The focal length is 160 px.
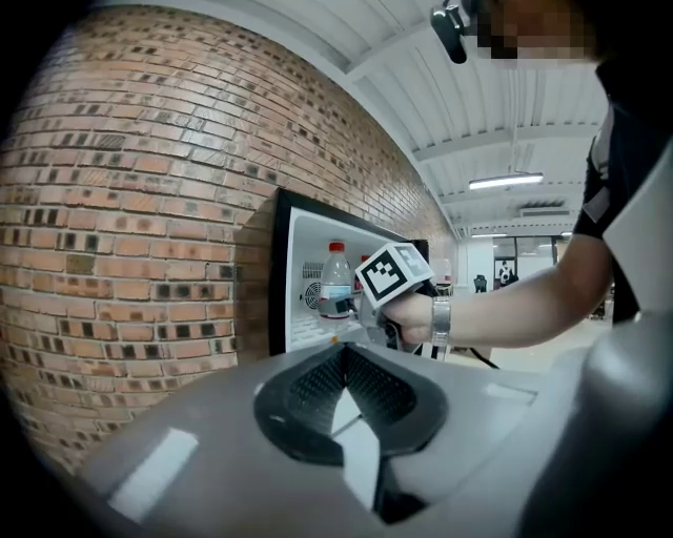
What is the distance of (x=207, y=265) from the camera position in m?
0.395

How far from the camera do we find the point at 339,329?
0.299 m

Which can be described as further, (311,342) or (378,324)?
(311,342)

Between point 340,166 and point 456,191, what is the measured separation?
340.3 centimetres

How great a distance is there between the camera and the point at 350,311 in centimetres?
25.2

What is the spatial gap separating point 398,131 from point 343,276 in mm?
2217

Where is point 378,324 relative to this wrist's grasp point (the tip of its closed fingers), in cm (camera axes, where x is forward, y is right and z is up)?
(10.1, 4.6, -2.7)

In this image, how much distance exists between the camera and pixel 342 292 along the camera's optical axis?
0.301 metres

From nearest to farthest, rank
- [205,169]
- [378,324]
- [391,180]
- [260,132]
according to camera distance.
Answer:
[378,324], [205,169], [260,132], [391,180]

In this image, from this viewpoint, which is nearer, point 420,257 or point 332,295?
point 420,257

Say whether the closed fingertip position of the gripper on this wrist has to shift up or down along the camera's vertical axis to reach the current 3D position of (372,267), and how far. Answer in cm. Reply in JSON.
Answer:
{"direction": "up", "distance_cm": 5.3}

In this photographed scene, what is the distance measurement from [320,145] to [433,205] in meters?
2.426

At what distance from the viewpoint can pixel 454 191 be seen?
2801 mm

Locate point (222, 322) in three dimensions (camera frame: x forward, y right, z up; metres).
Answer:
(0.420, -0.370, -0.175)

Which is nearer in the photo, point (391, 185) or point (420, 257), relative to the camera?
point (420, 257)

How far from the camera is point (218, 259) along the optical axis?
41.6 centimetres

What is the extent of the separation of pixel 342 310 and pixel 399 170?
158.4 cm

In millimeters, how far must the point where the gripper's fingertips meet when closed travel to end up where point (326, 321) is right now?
192

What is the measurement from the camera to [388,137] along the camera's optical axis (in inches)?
48.45

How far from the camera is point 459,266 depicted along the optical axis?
171.56 inches

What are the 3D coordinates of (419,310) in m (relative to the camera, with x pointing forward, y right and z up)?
(0.188, 0.102, -0.056)

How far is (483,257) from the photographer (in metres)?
3.844

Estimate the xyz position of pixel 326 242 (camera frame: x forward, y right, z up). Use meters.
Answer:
(0.344, -0.028, 0.054)

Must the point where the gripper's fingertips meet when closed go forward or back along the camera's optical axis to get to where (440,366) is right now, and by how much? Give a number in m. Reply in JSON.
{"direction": "back", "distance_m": 0.043}

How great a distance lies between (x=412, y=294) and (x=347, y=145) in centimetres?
99.2

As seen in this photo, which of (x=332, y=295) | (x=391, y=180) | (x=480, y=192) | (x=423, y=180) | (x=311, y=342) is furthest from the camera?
(x=480, y=192)

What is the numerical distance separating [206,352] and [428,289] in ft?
2.025
